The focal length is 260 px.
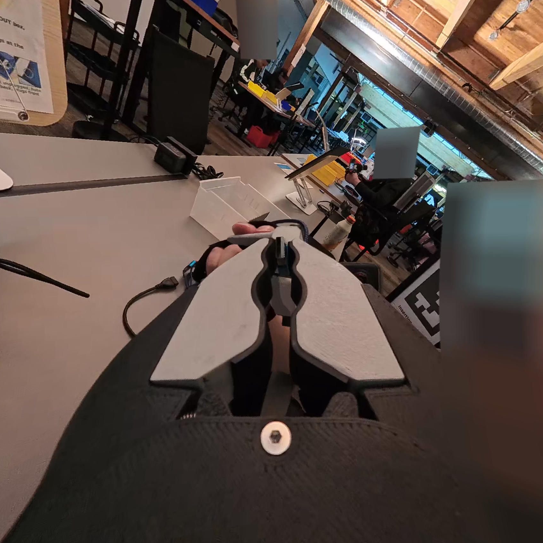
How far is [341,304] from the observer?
0.086 metres

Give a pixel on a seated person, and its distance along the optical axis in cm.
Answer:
[385,198], 220.2 cm

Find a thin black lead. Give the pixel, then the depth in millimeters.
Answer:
(34, 276), 318 millimeters

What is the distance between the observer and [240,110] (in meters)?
4.583

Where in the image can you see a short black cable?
[167,283]

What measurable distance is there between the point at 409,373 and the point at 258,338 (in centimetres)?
4.1

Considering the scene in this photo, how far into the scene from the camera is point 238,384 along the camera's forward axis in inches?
2.82

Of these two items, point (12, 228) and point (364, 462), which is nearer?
point (364, 462)

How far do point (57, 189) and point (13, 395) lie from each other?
1.251 feet

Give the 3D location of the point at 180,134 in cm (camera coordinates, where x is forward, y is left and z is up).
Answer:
(113.1, 39.3, 61.0)

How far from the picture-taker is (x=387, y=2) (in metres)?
4.220

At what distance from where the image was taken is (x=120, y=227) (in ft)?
1.712

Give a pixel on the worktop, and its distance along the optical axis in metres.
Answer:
[60, 251], 0.419 metres

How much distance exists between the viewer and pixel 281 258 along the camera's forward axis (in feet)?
0.430

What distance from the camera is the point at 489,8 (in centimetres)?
333.2

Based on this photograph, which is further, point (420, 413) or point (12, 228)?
point (12, 228)

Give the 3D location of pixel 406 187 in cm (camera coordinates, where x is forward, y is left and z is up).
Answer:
(223.7, -124.0, 76.5)

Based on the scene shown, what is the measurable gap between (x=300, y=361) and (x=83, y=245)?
0.502 meters

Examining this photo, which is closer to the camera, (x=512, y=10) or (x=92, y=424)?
(x=92, y=424)

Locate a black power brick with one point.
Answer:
[173,155]

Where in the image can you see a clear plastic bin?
(223, 205)

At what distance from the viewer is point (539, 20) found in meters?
2.971

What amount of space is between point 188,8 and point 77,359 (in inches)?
105.05
